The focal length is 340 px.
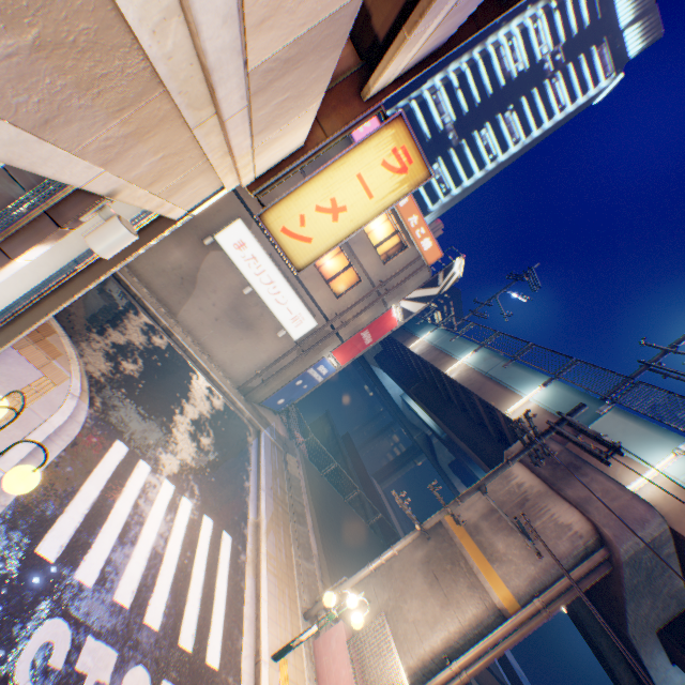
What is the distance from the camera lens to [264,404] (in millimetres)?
18875

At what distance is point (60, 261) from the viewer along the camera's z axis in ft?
19.2

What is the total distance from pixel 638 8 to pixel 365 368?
60.1 meters

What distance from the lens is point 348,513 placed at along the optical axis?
19.8 metres

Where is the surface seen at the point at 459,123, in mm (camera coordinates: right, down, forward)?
(15003, -28019, 43844)

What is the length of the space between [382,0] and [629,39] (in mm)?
66403

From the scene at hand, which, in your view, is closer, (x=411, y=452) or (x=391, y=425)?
(x=411, y=452)

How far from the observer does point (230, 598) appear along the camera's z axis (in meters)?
7.95

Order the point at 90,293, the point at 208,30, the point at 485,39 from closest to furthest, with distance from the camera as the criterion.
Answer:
the point at 208,30 → the point at 90,293 → the point at 485,39

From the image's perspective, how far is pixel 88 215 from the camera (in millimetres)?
3523

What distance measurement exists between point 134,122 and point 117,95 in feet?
1.36

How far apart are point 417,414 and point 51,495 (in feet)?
98.0

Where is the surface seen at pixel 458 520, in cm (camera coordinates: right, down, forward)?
(345, 529, 1017)

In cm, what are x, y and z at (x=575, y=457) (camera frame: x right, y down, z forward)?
(713, 352, 1049)

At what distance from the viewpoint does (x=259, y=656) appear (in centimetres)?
738

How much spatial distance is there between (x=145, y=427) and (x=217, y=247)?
30.5 ft

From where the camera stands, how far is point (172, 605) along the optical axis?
6.53 meters

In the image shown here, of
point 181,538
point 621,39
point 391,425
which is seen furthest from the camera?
point 391,425

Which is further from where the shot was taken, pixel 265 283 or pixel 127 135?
pixel 265 283

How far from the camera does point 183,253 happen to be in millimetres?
15461

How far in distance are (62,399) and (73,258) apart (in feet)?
10.2

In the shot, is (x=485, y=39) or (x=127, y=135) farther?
(x=485, y=39)

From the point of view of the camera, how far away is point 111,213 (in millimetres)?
3594
